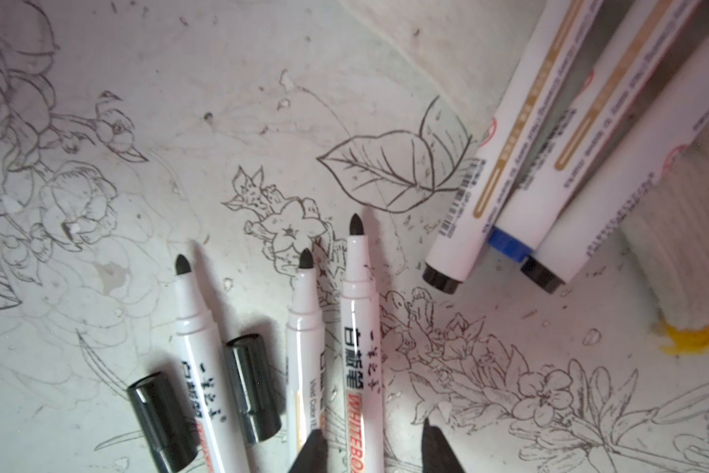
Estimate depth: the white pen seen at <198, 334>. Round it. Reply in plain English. The white pen seen at <198, 334> sits about 12 cm away.
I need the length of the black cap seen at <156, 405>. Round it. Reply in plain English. Probably 4 cm.
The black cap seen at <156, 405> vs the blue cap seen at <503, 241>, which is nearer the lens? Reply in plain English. Closer: the blue cap
